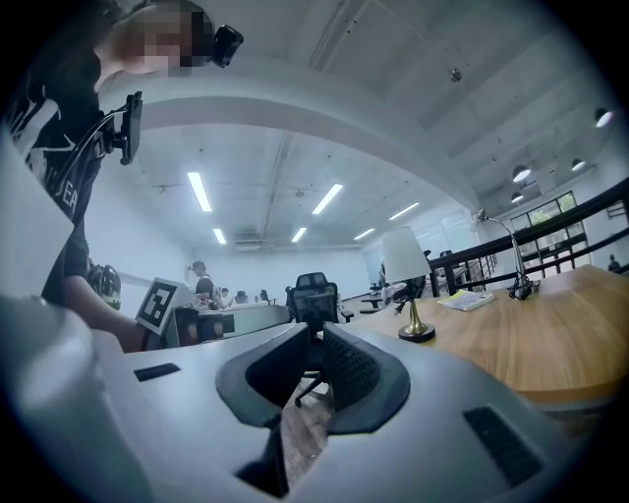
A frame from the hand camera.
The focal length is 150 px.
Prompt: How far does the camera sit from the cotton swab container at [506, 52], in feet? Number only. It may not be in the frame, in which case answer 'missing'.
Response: missing

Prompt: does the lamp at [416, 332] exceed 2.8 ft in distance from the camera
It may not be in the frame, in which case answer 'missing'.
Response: Nope.

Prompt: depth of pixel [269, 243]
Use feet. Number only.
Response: 19.1

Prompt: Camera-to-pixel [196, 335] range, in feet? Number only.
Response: 0.4

